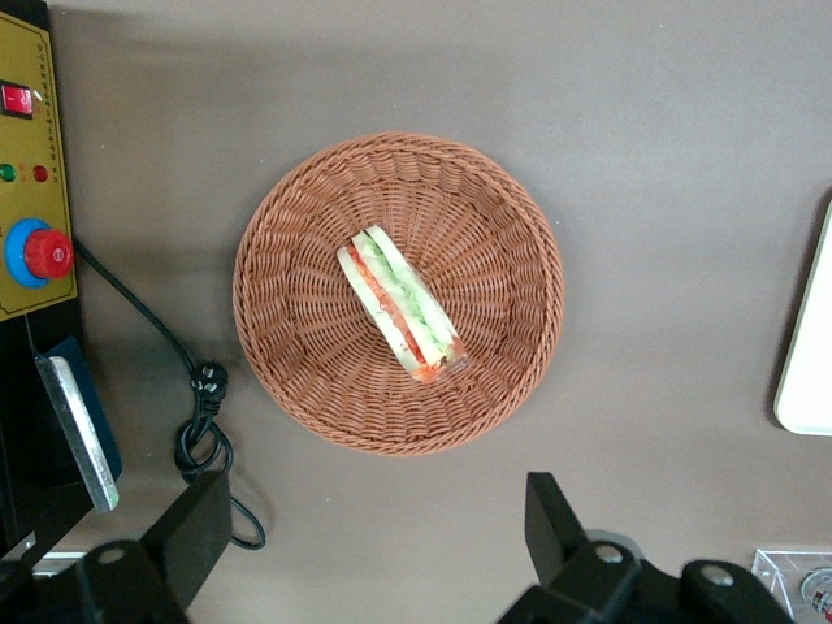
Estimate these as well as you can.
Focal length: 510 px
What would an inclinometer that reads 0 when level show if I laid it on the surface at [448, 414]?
54°.
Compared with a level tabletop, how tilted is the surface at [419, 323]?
25°.
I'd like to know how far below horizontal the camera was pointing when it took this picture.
76°.
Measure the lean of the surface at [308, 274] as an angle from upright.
86°.
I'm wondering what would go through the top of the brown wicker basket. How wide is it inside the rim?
27 centimetres.
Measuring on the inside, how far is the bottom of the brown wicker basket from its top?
4 centimetres.
